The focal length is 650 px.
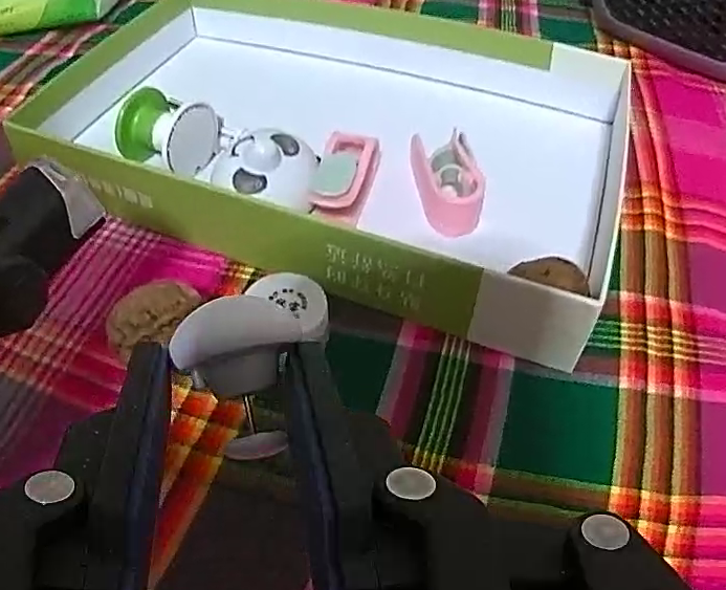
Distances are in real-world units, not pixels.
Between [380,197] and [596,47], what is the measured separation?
0.194 meters

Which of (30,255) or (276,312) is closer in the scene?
(276,312)

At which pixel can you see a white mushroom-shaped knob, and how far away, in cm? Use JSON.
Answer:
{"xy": [241, 331], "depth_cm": 11.6}

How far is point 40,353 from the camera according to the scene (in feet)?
0.665

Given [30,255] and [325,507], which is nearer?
[325,507]

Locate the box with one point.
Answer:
[602, 169]

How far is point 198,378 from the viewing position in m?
0.118

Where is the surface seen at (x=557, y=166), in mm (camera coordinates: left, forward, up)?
(-86, 269, 53)

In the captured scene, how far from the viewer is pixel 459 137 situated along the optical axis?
0.837 feet

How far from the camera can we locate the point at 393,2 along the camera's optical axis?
0.380 m

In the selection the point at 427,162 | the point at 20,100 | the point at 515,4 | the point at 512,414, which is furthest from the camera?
the point at 515,4

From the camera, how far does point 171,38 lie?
0.322 meters

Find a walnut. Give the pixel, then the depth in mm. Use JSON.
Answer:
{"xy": [550, 276], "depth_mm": 192}

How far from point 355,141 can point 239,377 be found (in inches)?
5.96

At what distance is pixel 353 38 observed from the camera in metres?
0.308

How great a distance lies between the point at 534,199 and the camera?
0.255 metres

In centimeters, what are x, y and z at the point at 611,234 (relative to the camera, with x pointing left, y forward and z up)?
(-8.1, 19.8, 1.7)

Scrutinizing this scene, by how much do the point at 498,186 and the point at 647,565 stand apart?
0.678 feet

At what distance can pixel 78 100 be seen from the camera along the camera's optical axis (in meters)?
0.271

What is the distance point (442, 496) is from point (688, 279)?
0.626ft
